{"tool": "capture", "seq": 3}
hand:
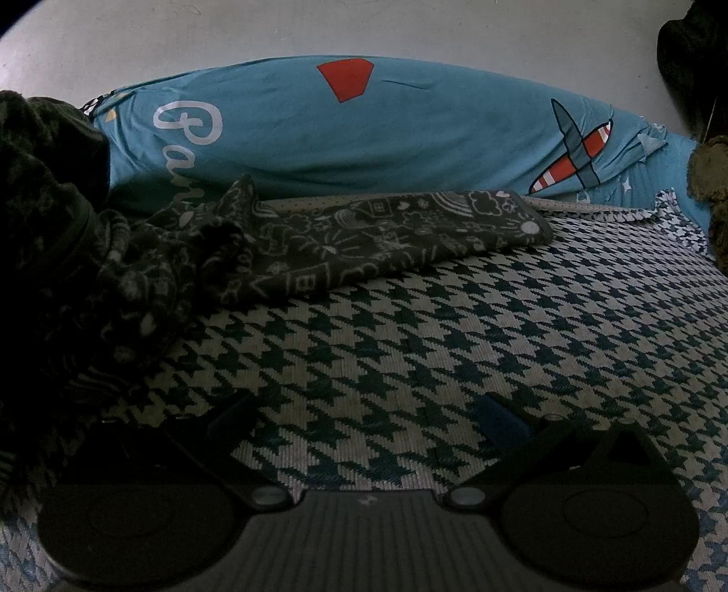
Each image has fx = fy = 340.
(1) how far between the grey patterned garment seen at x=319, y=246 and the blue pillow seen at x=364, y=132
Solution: About 6.6 inches
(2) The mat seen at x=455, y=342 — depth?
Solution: About 7.1 inches
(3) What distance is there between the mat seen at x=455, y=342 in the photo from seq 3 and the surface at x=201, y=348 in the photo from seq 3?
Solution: About 5.5 inches
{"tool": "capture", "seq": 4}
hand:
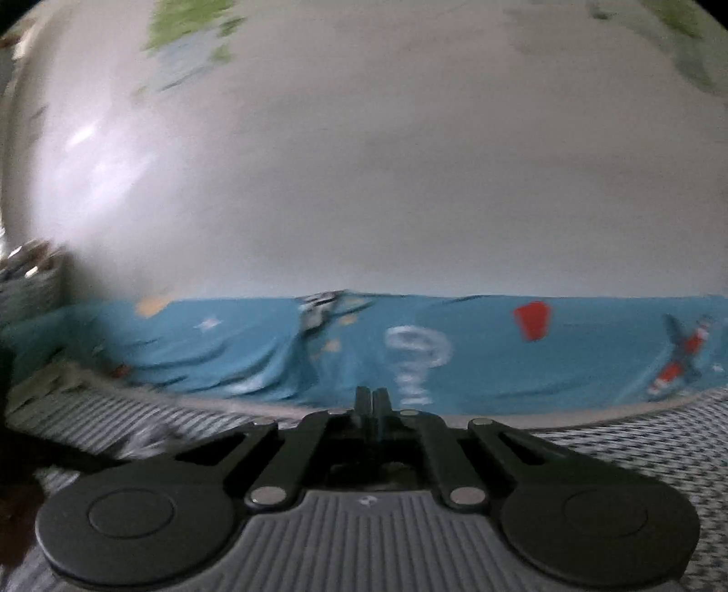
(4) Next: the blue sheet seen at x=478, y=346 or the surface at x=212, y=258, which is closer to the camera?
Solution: The blue sheet seen at x=478, y=346
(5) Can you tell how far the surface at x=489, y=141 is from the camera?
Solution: About 19.1 inches
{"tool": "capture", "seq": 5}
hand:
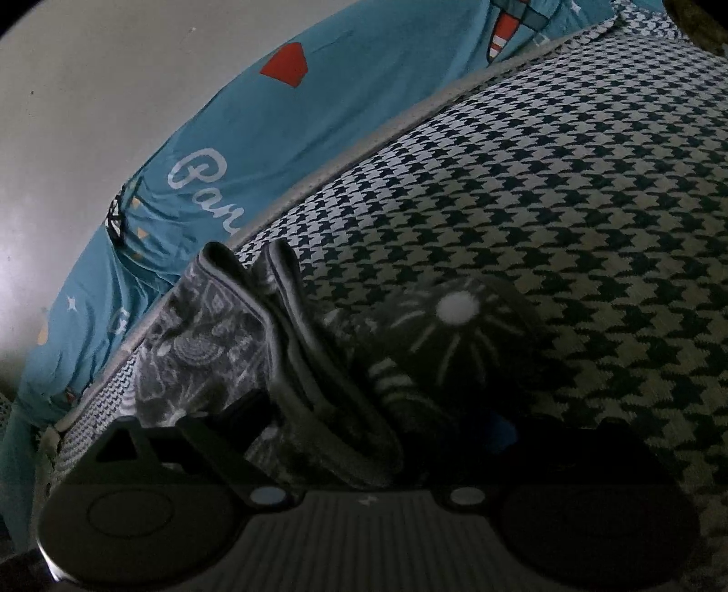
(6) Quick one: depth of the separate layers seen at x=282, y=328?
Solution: About 5.8 inches
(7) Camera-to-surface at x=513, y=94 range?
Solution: About 11.5 inches
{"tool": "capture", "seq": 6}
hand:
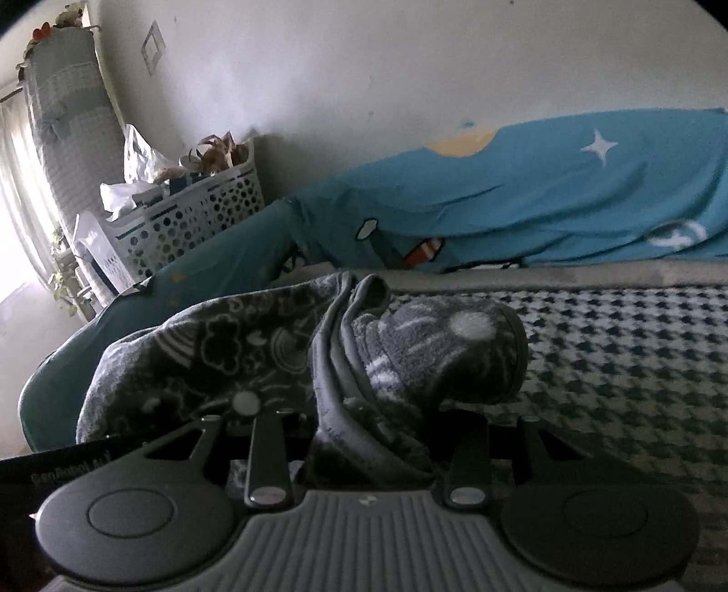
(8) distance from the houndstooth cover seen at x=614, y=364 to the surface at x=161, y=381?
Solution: About 12.2 inches
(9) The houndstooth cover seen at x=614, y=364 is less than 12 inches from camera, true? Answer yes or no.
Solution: Yes
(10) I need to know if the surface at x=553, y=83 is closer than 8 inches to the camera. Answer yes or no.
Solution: No
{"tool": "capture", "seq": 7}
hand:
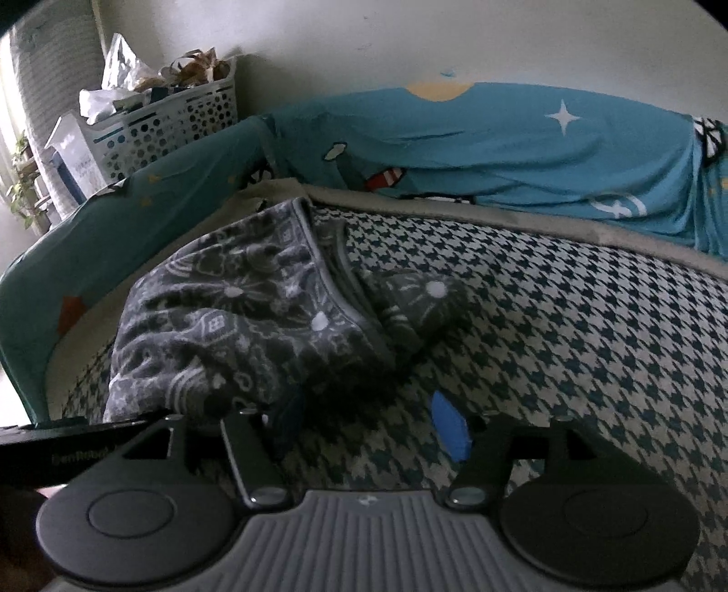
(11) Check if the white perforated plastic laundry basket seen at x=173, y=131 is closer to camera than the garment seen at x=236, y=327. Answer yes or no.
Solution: No
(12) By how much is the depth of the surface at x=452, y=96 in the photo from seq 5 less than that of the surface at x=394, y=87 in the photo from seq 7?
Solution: 3.8 inches
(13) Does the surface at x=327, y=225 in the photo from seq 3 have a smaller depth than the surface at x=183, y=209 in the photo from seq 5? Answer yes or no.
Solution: Yes
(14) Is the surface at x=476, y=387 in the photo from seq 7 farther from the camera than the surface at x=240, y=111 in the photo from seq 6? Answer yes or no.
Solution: No
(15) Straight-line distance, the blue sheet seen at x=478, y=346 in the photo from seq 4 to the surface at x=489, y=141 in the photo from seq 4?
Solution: About 13.3 inches
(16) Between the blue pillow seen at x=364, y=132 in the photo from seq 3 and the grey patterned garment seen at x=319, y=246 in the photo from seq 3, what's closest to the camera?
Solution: The grey patterned garment
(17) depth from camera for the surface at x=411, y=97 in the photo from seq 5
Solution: About 14.3 inches
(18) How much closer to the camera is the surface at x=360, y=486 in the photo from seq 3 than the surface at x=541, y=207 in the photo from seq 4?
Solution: 14.7 inches
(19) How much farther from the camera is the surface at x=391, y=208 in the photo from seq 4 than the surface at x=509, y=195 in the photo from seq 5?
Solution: 12.5 inches
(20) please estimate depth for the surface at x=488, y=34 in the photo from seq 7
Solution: About 13.6 inches
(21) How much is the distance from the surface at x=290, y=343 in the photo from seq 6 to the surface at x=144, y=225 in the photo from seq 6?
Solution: About 18.4 inches
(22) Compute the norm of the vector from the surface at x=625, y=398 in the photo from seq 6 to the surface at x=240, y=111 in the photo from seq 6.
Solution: About 34.2 inches
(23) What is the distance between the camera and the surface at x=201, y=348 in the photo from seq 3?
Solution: About 6.8 inches
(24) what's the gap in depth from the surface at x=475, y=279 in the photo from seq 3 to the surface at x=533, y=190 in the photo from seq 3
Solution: About 5.2 inches
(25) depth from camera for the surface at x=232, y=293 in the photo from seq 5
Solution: About 7.5 inches
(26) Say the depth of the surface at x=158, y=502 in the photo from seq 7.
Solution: About 1.8 inches
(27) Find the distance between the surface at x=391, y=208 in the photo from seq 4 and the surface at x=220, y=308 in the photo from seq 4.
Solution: About 13.4 inches
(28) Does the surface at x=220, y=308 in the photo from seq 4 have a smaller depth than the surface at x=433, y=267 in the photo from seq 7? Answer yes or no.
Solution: No
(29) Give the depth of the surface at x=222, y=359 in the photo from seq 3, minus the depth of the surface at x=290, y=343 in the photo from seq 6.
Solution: -1.6 inches
